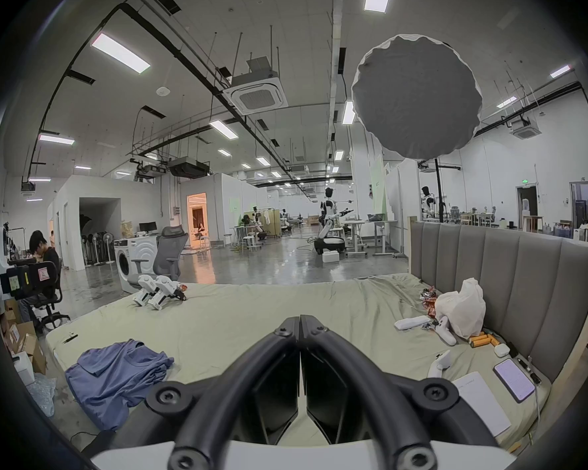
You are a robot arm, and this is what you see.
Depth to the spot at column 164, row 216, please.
About 6.65 m.

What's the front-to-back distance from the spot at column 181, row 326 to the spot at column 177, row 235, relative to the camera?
About 1.50 m.

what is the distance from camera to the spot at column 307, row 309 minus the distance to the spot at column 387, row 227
About -3.37 m.

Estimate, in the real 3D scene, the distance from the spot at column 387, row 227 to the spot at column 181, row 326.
About 4.52 m.

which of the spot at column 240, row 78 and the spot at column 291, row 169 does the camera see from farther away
The spot at column 291, row 169.

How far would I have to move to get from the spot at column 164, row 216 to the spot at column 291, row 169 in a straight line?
About 5.80 m.

